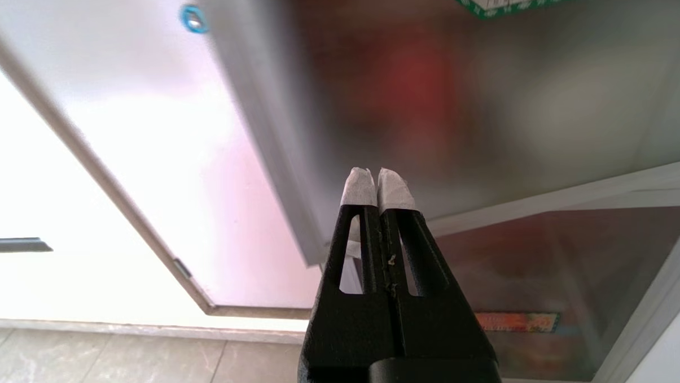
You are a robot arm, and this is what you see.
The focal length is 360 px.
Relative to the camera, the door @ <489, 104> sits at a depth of 465 mm.
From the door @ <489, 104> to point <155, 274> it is 1204 mm.
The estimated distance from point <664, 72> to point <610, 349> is 693 mm.
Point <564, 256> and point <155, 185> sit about 966 mm from each other.
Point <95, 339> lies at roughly 1645 mm from the camera.
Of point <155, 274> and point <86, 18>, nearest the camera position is point <86, 18>.
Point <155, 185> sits 986 mm from the camera.
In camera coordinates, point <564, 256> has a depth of 626 mm.
